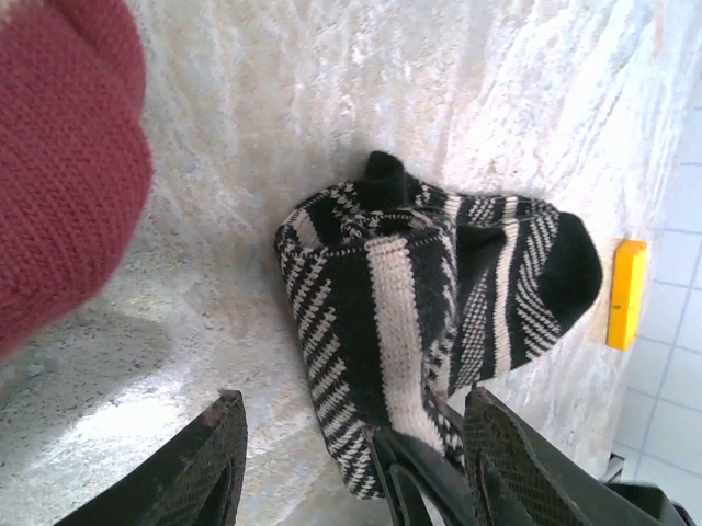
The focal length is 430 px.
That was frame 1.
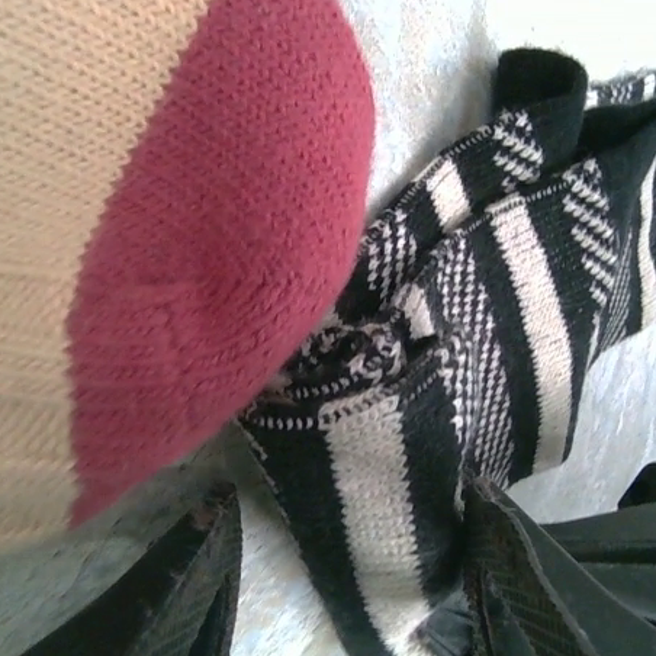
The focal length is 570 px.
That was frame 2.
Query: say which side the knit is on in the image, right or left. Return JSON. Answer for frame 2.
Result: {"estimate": "right"}
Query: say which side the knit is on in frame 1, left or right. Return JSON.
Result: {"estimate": "left"}
